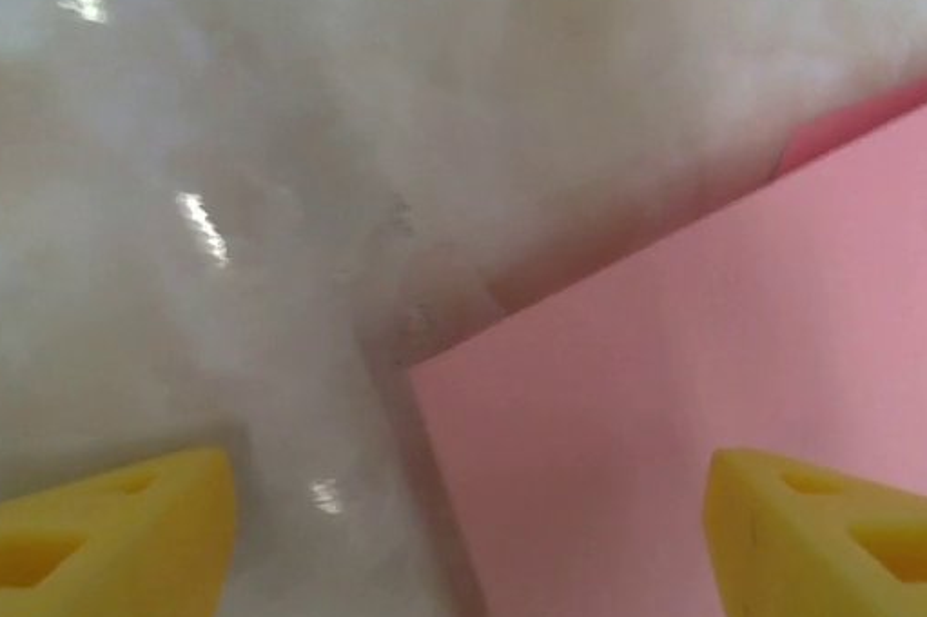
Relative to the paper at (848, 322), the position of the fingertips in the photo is lower.
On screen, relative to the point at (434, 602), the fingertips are higher.
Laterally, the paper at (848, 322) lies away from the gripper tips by 7.4 centimeters right.
